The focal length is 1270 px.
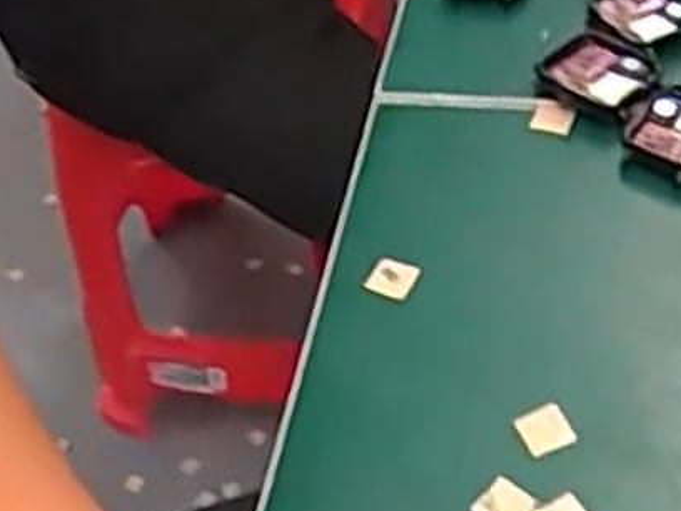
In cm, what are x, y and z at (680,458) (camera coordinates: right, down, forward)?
(10.8, 6.4, 39.1)

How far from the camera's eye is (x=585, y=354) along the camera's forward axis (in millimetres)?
424

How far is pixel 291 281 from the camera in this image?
1467 millimetres

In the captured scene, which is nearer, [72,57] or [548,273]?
[548,273]

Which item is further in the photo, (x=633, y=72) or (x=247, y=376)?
(x=247, y=376)

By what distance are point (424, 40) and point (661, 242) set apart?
149mm

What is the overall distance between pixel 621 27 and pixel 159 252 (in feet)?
3.381

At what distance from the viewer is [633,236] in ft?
1.513

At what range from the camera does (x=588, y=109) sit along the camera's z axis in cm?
50.1

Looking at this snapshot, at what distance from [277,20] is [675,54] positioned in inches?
15.49

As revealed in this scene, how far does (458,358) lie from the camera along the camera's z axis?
43.1 cm

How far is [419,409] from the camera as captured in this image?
16.34 inches

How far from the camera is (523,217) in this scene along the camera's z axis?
47.6 cm

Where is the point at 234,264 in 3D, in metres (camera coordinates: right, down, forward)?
(-0.120, 0.011, 1.480)

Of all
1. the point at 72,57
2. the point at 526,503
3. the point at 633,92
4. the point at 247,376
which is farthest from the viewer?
the point at 247,376

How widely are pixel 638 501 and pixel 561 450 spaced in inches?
1.16

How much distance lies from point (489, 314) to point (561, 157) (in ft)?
0.277

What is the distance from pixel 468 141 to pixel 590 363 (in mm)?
122

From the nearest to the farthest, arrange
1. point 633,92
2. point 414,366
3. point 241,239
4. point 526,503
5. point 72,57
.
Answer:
point 526,503, point 414,366, point 633,92, point 72,57, point 241,239

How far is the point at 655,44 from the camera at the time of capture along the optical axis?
1.700 ft

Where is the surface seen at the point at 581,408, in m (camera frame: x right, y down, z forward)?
(0.078, 0.050, 0.406)

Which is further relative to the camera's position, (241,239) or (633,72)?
(241,239)

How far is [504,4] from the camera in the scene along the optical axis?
55.7 cm
